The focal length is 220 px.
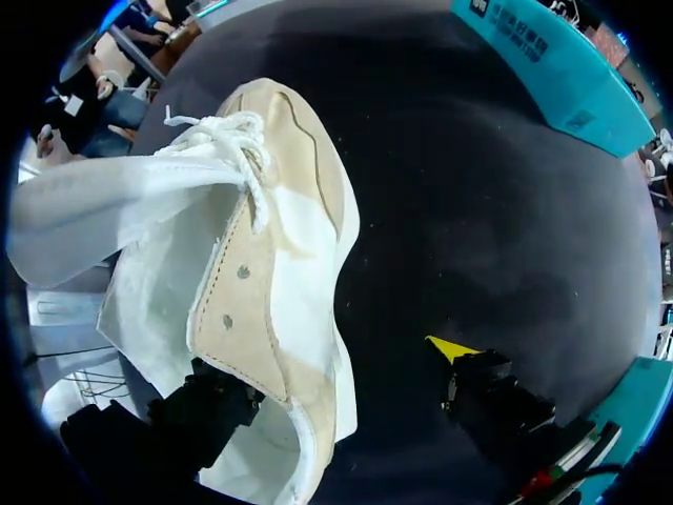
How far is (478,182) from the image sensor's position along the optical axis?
15.6 centimetres

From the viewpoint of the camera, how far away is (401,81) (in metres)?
0.173

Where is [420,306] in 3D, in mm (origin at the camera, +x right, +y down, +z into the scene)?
(49, 34, 150)

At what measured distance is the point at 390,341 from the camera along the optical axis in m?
0.149

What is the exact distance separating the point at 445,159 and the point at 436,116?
5.1 cm

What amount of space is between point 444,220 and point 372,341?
4.09 inches

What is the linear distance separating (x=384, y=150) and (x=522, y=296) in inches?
6.60

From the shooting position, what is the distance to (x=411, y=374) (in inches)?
5.71

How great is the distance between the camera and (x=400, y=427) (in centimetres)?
14.0

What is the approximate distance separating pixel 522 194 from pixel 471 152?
6.1 cm

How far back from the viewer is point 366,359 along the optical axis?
0.149 meters

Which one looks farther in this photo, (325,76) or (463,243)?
(325,76)

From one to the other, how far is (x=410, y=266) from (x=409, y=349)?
0.061m

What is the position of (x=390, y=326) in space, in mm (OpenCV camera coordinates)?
(28, 48, 150)

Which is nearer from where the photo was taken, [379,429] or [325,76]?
[379,429]

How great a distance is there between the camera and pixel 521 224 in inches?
5.87

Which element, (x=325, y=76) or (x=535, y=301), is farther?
(x=325, y=76)

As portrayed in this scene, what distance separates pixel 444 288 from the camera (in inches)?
5.91

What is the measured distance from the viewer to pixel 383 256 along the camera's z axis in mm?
156

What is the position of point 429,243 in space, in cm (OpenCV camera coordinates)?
(5.7, -1.1, 15.4)

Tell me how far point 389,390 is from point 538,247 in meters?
0.177
